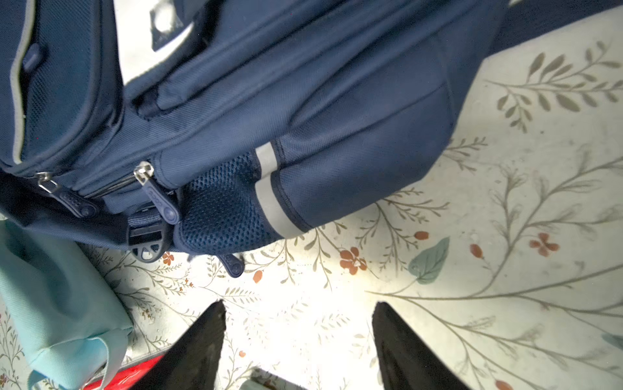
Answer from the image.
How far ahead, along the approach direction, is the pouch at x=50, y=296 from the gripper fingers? 6.6 cm
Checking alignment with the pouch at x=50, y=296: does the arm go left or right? left
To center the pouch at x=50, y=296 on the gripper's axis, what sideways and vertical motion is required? left 20.7 cm and down 7.0 cm
